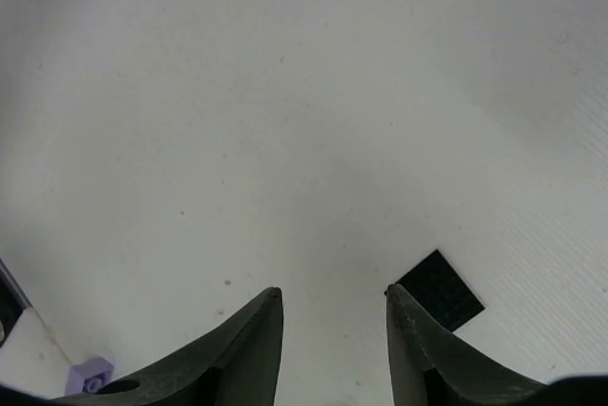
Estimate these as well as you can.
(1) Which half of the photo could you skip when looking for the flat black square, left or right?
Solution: Left.
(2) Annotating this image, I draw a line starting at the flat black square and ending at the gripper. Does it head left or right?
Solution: Left.
